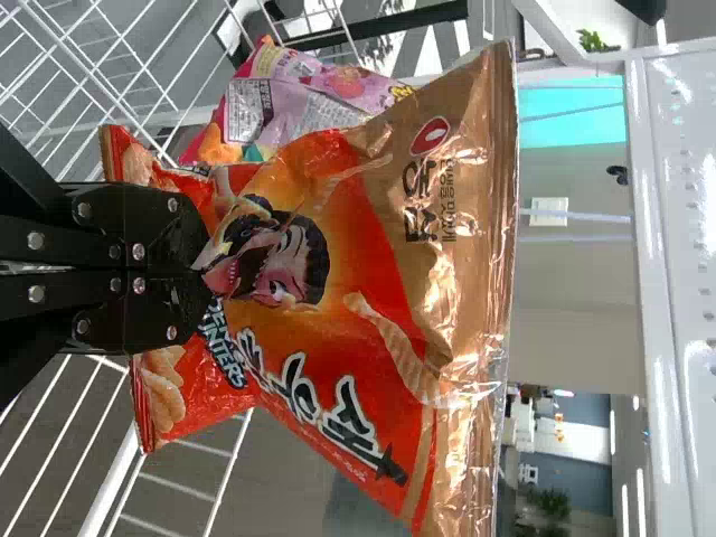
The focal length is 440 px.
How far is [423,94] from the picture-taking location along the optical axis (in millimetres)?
146

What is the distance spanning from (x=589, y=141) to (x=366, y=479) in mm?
1756

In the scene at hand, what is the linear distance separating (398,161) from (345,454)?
0.103 m

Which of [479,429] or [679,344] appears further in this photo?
[679,344]

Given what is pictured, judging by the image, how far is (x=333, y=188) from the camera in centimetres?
15.0

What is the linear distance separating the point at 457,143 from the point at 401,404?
82 mm

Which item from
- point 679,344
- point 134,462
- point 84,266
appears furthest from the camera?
point 134,462

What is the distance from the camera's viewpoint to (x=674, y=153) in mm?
311

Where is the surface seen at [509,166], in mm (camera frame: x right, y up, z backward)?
(44, 30, -131)

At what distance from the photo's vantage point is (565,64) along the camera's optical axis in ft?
1.281

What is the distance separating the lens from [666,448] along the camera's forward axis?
0.727 feet

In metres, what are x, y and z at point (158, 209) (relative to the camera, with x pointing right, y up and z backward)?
(-0.065, 0.018, -0.140)

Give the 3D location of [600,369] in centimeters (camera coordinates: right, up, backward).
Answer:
(86.8, -38.1, -160.3)

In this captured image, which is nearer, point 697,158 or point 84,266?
point 84,266

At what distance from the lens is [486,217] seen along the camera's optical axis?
131mm

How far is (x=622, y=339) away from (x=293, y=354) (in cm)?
151.0

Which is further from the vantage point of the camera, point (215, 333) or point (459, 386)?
point (215, 333)

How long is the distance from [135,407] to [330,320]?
13.9 cm

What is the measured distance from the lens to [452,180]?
132 millimetres

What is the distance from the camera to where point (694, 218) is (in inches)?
11.04

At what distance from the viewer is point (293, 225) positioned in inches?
6.15

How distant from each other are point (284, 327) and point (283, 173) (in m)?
0.058

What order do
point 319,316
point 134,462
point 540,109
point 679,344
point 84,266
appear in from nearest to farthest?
1. point 84,266
2. point 319,316
3. point 679,344
4. point 134,462
5. point 540,109
